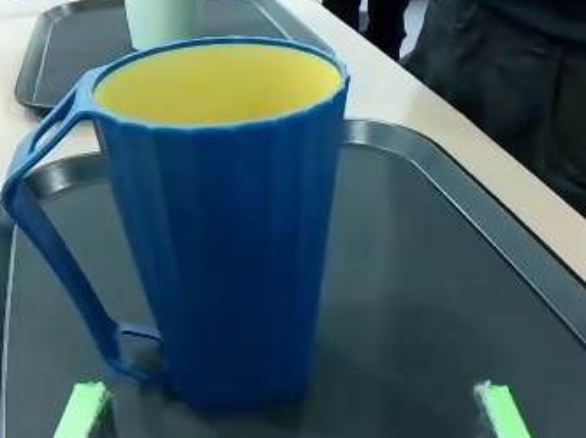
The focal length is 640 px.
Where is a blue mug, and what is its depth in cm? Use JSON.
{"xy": [222, 131], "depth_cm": 15.7}
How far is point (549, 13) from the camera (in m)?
0.398
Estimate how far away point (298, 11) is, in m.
0.691
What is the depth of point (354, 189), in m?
0.364
